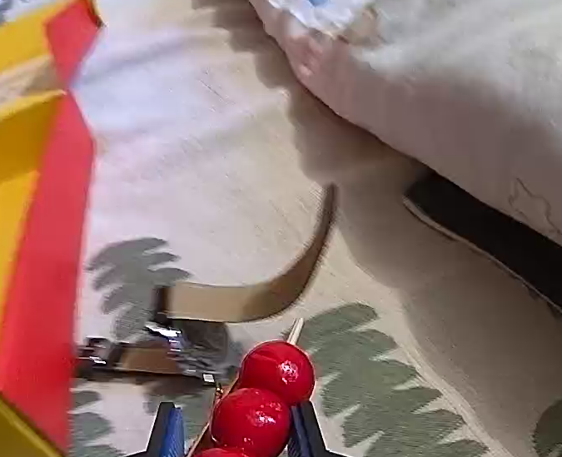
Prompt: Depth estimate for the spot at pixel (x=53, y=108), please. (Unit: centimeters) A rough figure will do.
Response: 34 centimeters

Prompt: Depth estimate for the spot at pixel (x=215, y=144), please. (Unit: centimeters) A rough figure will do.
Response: 34 centimeters

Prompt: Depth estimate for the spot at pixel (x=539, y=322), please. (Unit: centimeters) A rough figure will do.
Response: 23 centimeters

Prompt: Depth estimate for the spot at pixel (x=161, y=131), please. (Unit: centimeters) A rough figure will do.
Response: 36 centimeters

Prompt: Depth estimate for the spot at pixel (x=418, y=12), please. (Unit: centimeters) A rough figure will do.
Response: 28 centimeters

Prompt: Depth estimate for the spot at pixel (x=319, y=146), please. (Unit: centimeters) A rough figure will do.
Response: 33 centimeters

